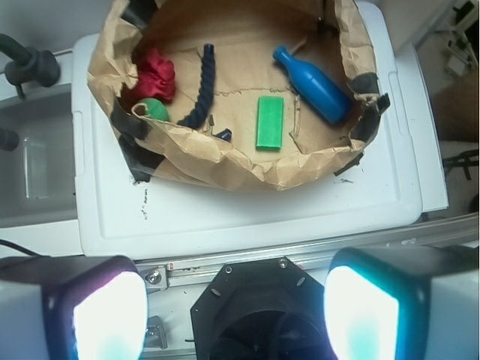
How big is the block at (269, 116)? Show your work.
Actual size ≈ 6.5 cm
Edges: (268, 150), (271, 96)
Size in the image = √((271 − 268)² + (150 − 96)²) = 54 px
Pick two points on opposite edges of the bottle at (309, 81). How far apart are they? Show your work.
Actual size ≈ 11.2 cm
Edges: (276, 48), (344, 116)
Size in the image = √((344 − 276)² + (116 − 48)²) = 96 px
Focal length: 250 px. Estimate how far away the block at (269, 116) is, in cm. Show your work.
Depth = focal length × actual size / size in the image = 250 × 6.5 / 54 = 30.1 cm
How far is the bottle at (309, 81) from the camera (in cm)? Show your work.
Depth = focal length × actual size / size in the image = 250 × 11.2 / 96 = 29.2 cm
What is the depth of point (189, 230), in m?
0.291
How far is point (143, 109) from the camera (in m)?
0.252
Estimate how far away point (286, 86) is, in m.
0.298
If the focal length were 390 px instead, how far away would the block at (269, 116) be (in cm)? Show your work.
Depth = focal length × actual size / size in the image = 390 × 6.5 / 54 = 46.9 cm
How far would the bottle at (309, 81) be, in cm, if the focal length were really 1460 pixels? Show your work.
Depth = focal length × actual size / size in the image = 1460 × 11.2 / 96 = 170.3 cm
